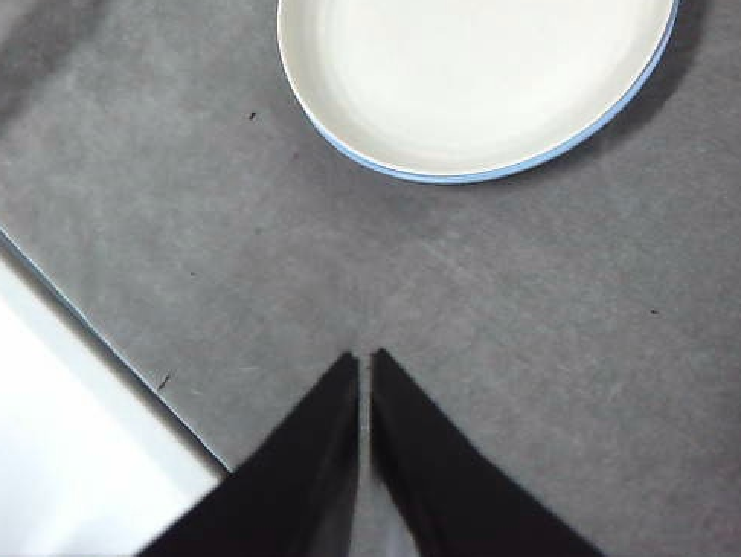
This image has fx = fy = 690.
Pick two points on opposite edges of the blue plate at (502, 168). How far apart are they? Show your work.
True span ≈ 20.4 cm
Edge pixels: (276, 14), (676, 14)
Span in pixels = 676 - 276 = 400 px
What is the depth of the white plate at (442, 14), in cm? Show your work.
True span ≈ 20.3 cm
Edge pixels: (278, 14), (676, 14)
Span in pixels = 676 - 278 = 398 px
Depth = focal length * true span / span in pixels = 690 * 20.3 / 398 = 35.2 cm
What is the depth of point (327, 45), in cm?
39.0
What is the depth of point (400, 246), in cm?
34.8
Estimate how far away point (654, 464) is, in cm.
27.7
